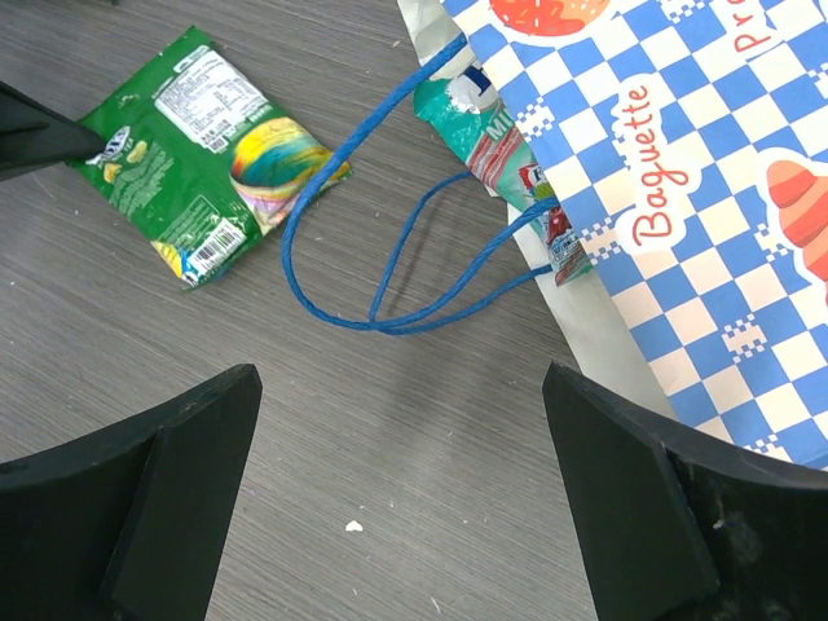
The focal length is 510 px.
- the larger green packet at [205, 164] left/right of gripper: left
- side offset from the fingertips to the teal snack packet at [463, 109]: right: 0.035 m
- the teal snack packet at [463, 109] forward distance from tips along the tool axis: 0.198 m
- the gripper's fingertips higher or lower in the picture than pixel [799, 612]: higher
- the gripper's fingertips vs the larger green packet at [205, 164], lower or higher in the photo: lower
